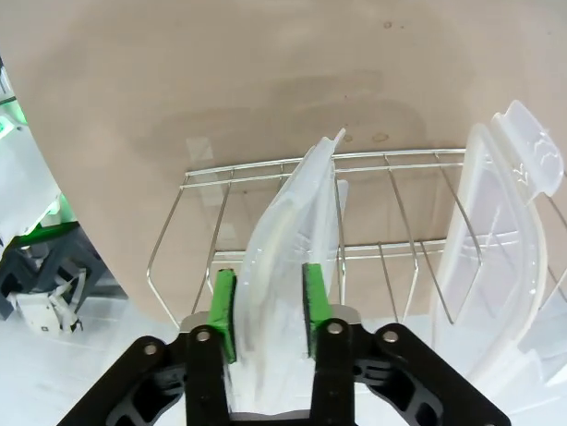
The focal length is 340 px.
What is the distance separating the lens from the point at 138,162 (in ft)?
0.829

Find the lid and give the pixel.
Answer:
[289,220]

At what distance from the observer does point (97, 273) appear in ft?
5.702

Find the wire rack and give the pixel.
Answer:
(261, 168)

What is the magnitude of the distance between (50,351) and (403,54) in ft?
7.715

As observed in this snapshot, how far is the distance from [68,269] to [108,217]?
6.006ft

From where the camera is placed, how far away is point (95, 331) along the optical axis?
68.93 inches

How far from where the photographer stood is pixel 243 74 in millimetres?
204

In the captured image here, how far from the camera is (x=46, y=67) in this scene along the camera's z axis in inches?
8.00

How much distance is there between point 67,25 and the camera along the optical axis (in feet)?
0.602

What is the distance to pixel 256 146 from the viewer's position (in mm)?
235

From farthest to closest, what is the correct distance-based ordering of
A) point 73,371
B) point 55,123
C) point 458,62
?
point 73,371, point 55,123, point 458,62

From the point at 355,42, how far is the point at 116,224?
0.261 metres

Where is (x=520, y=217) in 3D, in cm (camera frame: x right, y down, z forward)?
(8.7, 0.1, 10.3)

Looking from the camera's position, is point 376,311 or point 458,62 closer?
point 458,62

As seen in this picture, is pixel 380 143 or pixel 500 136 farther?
pixel 380 143

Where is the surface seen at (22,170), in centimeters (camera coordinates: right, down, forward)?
(-35.7, -5.9, 35.9)

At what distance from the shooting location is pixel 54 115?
230 mm

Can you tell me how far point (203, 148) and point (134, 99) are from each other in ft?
0.213
